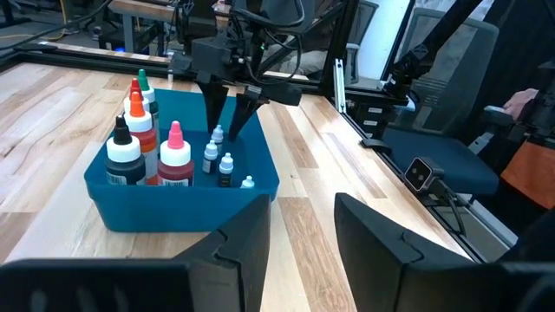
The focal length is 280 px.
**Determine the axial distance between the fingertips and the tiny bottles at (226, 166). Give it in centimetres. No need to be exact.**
That'd be 24 cm.

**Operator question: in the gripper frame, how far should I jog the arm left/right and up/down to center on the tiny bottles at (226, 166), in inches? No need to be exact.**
It's 3 in left and 3 in down.

